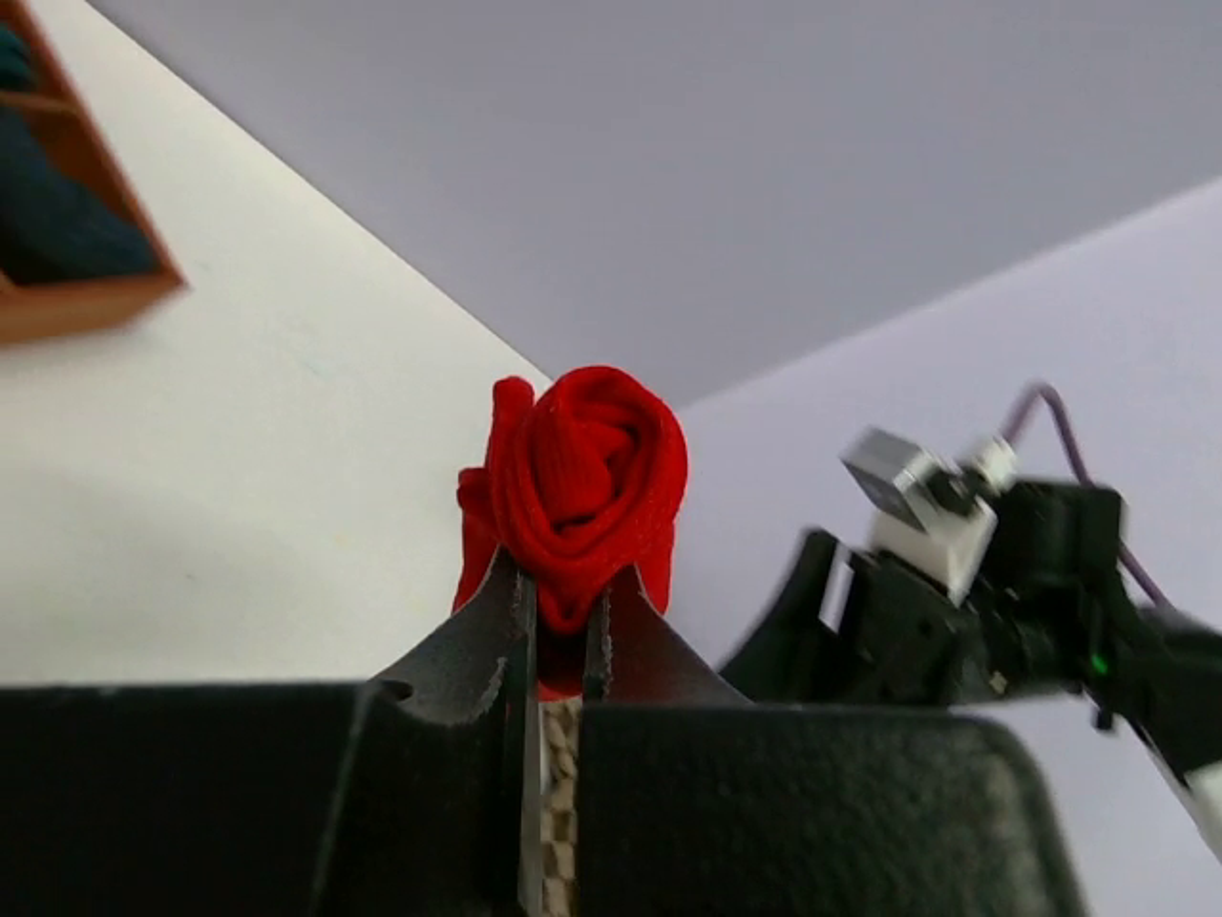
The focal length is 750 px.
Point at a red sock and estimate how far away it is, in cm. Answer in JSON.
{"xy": [579, 486], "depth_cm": 12.0}
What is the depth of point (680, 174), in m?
0.640
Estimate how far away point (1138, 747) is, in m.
0.673
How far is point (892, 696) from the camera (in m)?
0.352
